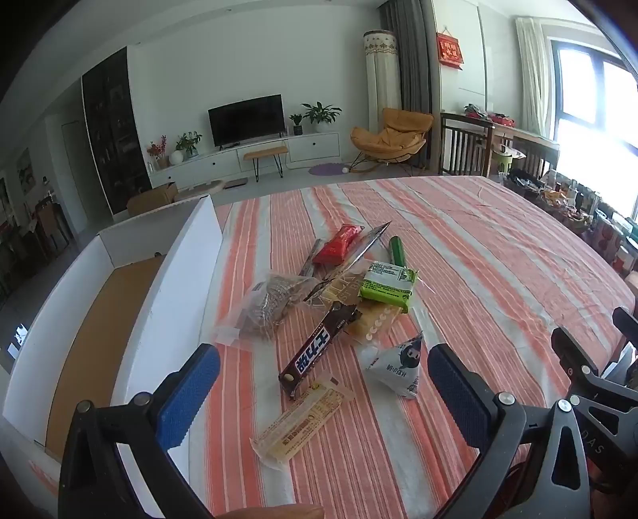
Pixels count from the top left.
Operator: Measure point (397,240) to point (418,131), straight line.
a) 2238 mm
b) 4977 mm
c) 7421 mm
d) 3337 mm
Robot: a
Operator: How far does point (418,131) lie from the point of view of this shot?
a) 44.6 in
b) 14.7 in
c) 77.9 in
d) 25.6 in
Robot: c
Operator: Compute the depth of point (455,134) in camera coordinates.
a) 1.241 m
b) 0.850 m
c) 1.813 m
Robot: c
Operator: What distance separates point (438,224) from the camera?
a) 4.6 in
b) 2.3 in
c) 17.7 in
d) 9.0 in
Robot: c
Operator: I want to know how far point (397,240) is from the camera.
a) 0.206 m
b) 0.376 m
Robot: b
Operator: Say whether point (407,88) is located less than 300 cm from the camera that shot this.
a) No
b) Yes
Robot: b
